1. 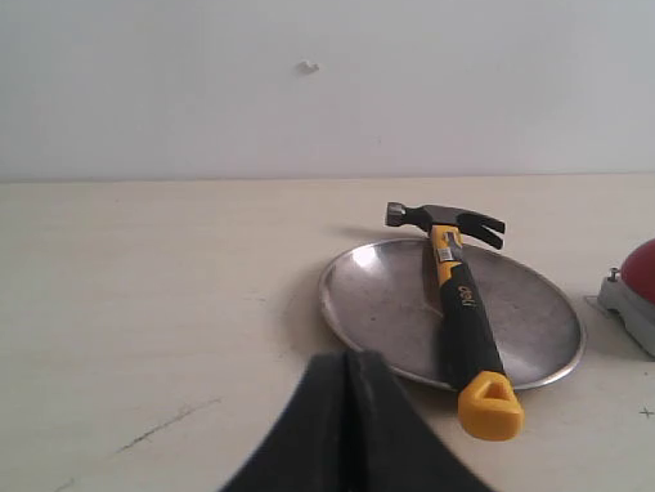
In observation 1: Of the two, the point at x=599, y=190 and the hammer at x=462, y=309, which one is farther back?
The point at x=599, y=190
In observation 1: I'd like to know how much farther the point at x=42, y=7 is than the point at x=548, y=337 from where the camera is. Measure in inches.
About 4.3 inches
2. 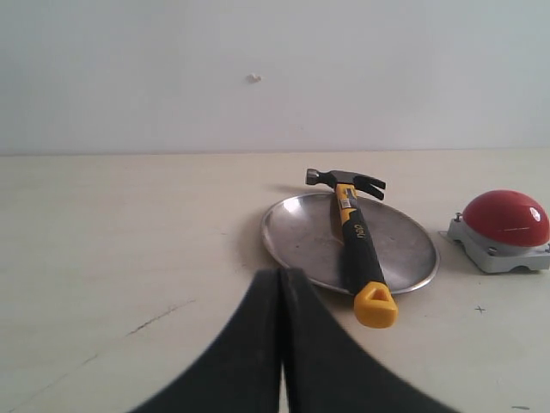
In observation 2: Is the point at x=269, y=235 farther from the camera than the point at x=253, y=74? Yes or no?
No
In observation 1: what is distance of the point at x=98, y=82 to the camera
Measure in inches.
About 24.5 inches
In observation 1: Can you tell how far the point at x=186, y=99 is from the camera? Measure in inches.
About 25.5 inches
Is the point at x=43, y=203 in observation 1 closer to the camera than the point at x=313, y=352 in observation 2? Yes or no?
No
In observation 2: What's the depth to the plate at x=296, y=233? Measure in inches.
About 19.9 inches
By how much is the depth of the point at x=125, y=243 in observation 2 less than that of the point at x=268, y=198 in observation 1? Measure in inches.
7.7 inches
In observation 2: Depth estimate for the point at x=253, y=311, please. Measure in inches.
About 3.6 inches
